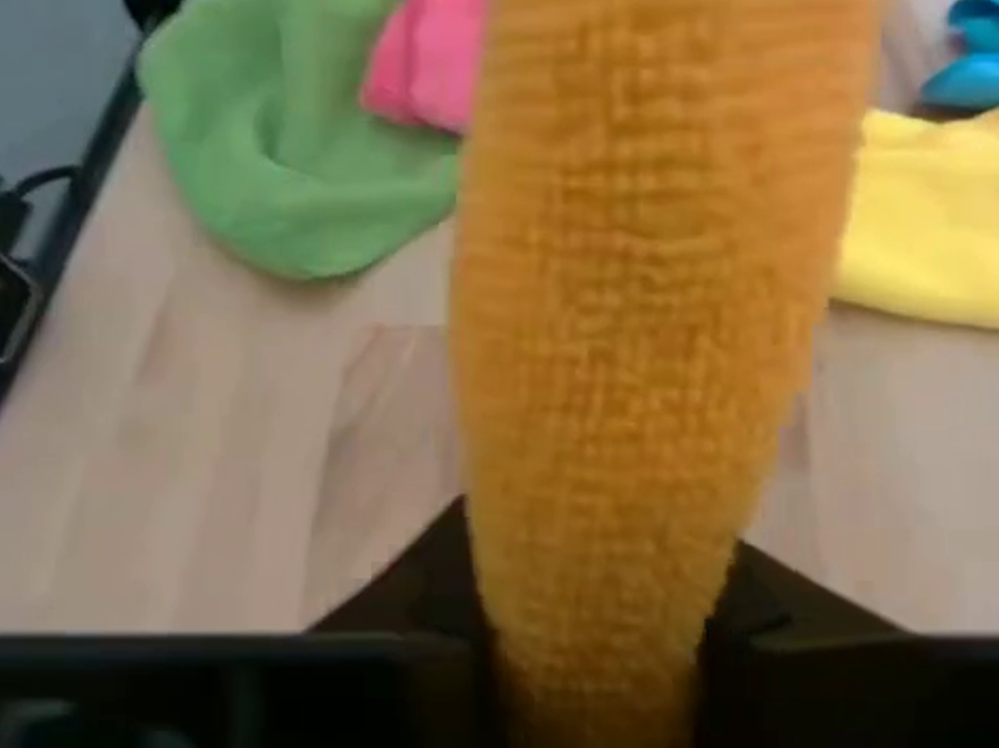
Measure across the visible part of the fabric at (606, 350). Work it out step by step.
Actual size ≈ 3.0 cm
Opposite edges: (450, 322), (801, 385)
Size in pixels = √((801 − 450)² + (385 − 322)²) = 357 px
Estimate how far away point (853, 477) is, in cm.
25.5
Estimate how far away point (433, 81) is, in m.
0.33
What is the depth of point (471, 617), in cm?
6.3
